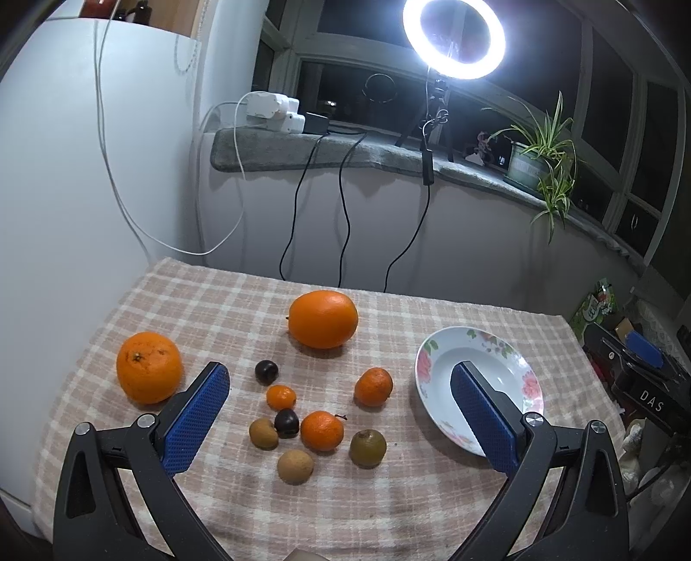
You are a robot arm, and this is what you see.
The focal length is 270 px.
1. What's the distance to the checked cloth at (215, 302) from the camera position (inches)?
12.8 in.
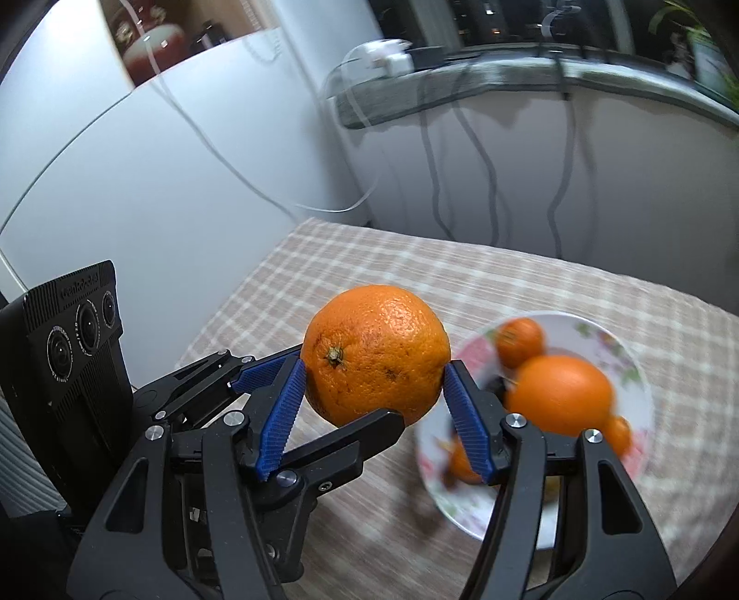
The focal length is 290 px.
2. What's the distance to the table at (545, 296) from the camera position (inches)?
9.5 in.
